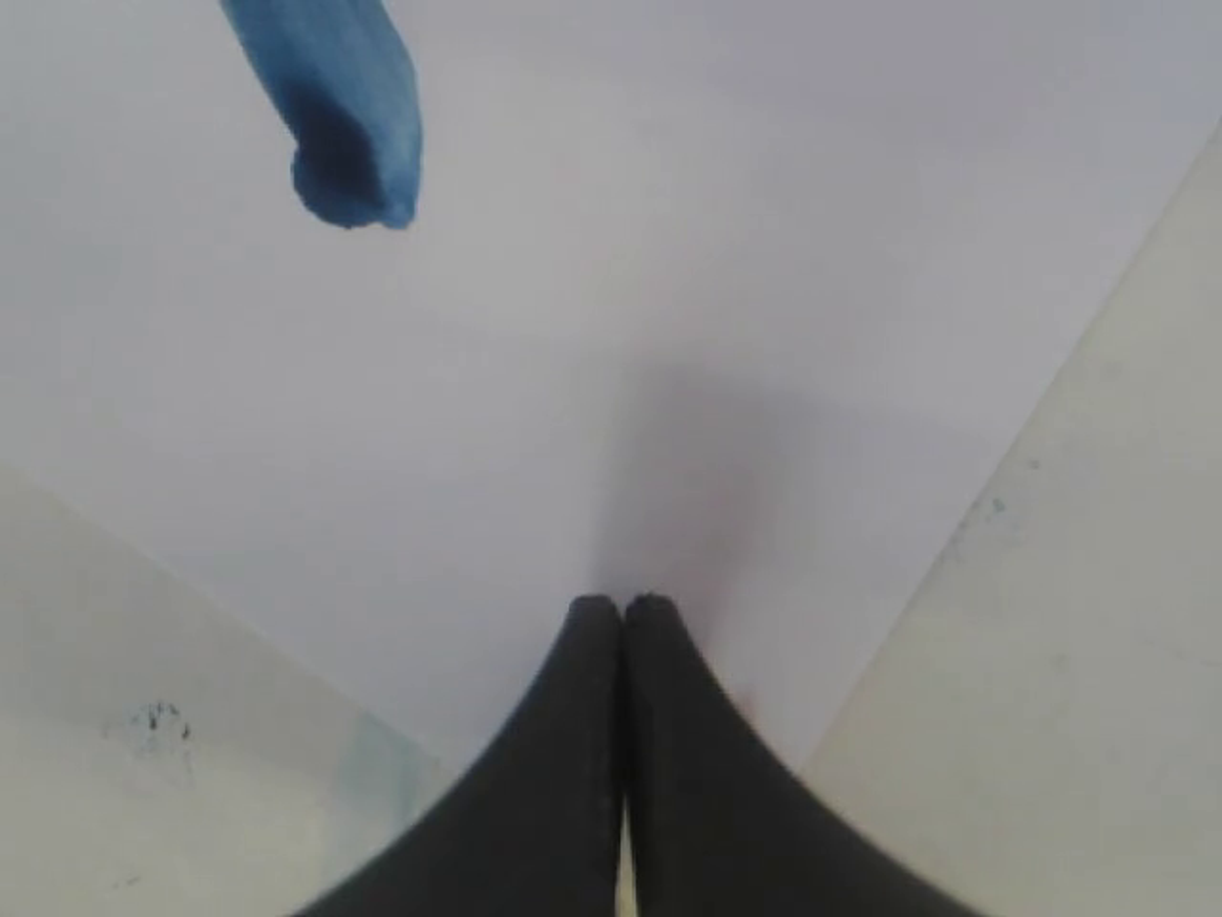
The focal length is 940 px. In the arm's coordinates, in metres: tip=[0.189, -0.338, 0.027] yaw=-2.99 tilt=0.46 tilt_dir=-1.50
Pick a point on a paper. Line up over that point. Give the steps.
Paper: pixel (739, 281)
Going straight down, the gripper lands at: (616, 654)
Error right in the image ≈ 0.018 m
Error up in the image ≈ 0.053 m
Image right, in the arm's axes = (cos(yaw), sin(yaw)) = (cos(-2.99), sin(-2.99)) = (-0.989, -0.151)
Image up, in the arm's axes = (-sin(yaw), cos(yaw)) = (0.151, -0.989)
Move = error right * image right + error up * image up = 0.018 * (-0.989, -0.151) + 0.053 * (0.151, -0.989) = (-0.010, -0.055) m
Target = tip + move = (0.189, -0.338) + (-0.010, -0.055) = (0.179, -0.393) m
Distance to move = sqrt((-0.010)^2 + (-0.055)^2) = 0.056 m
Lined up before the move (within 0.02 m)? 0.056 >= 0.02, so no
